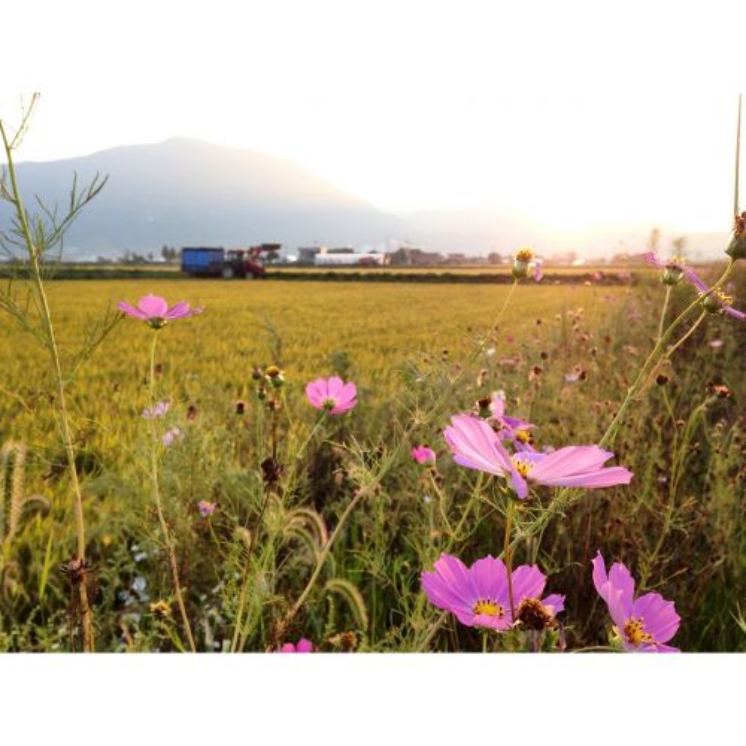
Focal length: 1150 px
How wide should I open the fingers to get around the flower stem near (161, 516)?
Approximately 0.003 m
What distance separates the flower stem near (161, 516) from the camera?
Approximately 1.099 m
